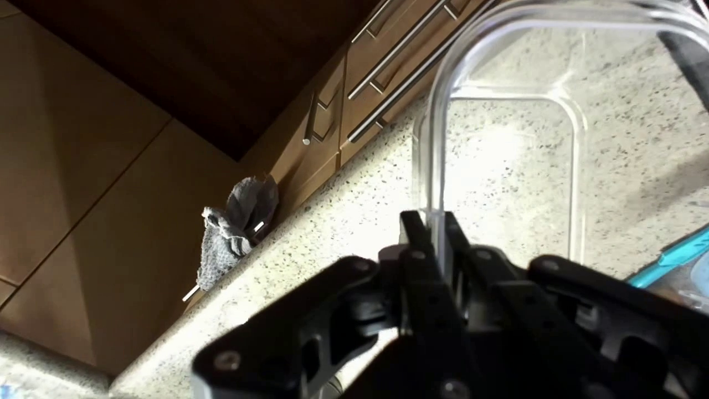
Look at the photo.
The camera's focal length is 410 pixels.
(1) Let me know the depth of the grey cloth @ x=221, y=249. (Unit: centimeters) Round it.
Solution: approx. 53 cm
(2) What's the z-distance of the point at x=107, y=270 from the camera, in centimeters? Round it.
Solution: approx. 72 cm
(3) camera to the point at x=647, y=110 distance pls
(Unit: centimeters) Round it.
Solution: approx. 34 cm
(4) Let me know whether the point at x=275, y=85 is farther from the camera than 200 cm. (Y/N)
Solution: N
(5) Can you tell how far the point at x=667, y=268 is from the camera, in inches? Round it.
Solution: approx. 17 in
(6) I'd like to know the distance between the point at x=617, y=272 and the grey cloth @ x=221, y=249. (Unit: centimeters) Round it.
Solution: approx. 47 cm
